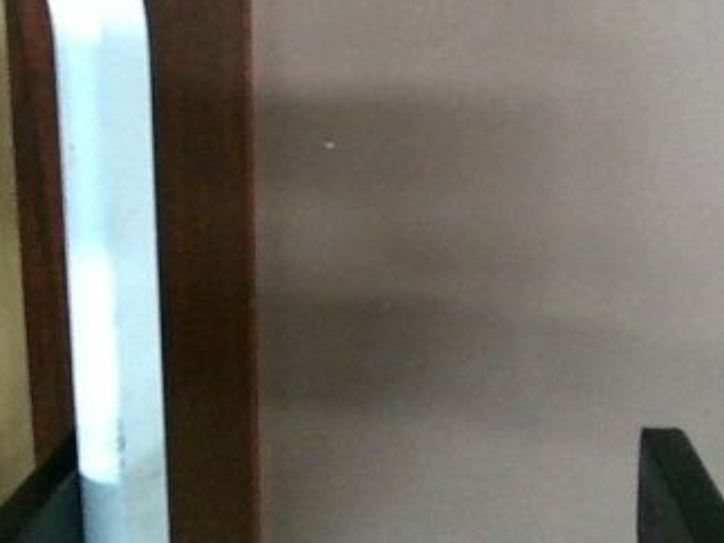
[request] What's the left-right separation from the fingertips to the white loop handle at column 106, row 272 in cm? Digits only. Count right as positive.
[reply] -3.6
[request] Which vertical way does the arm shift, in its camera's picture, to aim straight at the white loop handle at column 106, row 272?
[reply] up
